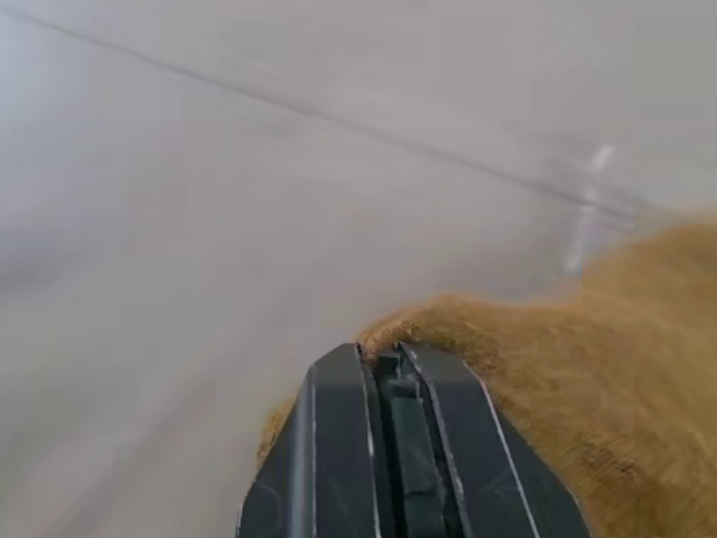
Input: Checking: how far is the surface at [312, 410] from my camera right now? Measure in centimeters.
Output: 7.2 centimeters.
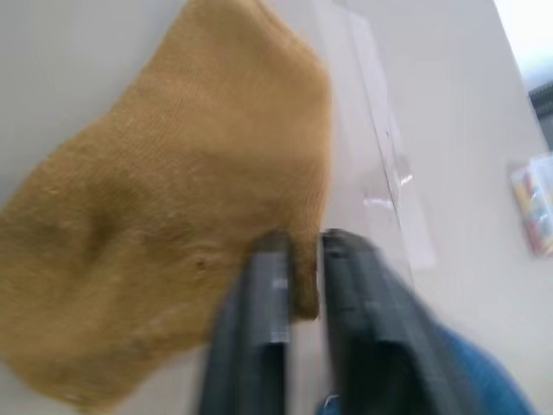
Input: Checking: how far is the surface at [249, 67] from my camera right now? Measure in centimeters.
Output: 12.5 centimeters.
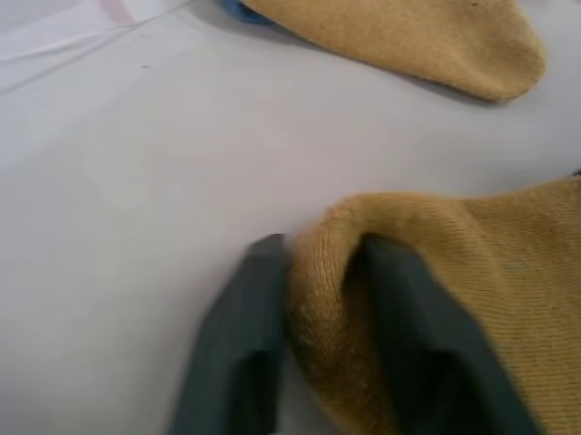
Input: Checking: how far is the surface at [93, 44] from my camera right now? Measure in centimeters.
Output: 15.3 centimeters.
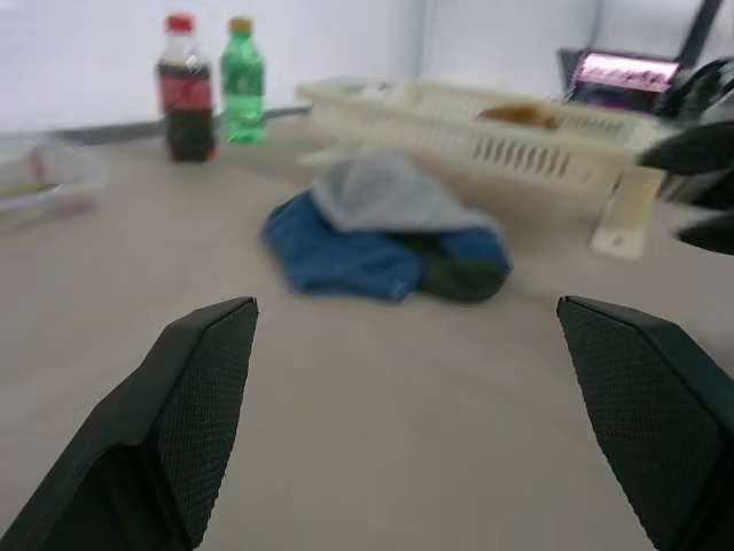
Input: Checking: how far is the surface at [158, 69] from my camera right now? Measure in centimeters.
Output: 50.0 centimeters.
